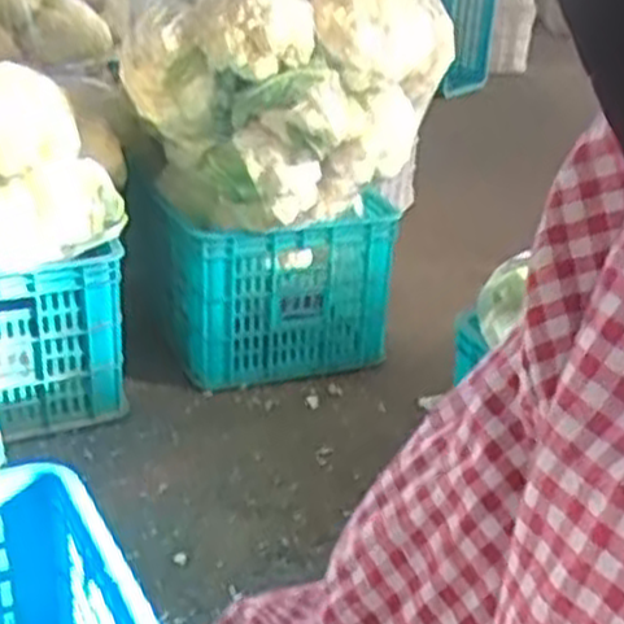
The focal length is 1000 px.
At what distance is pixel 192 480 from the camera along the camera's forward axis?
136.6 cm

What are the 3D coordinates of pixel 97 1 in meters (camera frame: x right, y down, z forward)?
(-0.514, -0.744, 2.409)

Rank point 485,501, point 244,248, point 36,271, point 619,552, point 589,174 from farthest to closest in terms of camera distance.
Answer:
1. point 244,248
2. point 36,271
3. point 485,501
4. point 589,174
5. point 619,552

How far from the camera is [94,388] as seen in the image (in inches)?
56.21

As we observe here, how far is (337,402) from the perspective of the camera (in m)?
1.578

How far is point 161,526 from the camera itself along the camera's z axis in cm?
126.4

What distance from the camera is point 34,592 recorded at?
37.38 inches

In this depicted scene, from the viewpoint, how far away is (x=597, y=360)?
200mm

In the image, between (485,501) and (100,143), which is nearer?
(485,501)

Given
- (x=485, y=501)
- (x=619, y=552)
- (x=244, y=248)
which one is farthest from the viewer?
(x=244, y=248)

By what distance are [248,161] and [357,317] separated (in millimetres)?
378

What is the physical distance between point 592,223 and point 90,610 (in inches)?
31.43

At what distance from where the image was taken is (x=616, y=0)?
0.581ft

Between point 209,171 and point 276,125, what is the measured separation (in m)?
0.144

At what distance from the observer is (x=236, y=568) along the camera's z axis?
4.019ft

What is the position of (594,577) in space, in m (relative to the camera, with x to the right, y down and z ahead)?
(0.052, 0.049, 0.185)

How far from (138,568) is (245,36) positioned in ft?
2.152

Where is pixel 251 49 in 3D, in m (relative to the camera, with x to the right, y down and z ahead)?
(-0.075, -0.322, 1.234)

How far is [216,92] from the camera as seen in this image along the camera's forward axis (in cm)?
127.8

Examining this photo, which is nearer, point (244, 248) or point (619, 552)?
point (619, 552)

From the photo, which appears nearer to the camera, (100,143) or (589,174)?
(589,174)

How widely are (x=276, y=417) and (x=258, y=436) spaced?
8.1 cm

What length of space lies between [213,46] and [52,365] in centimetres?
48.3
